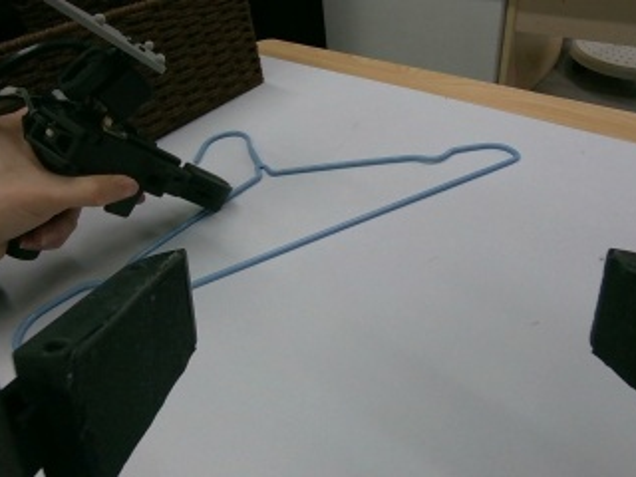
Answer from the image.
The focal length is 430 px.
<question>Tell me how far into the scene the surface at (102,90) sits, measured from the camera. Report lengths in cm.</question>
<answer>27.3 cm.</answer>
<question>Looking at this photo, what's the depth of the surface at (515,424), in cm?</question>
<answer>19.9 cm.</answer>
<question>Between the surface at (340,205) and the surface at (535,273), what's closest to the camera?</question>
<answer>The surface at (535,273).</answer>
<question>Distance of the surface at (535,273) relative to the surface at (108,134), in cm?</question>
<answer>28.4 cm.</answer>
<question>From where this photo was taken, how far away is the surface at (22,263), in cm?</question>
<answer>35.0 cm.</answer>
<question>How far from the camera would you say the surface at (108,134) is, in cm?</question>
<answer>28.4 cm.</answer>
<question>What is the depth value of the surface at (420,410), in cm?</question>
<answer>21.3 cm.</answer>
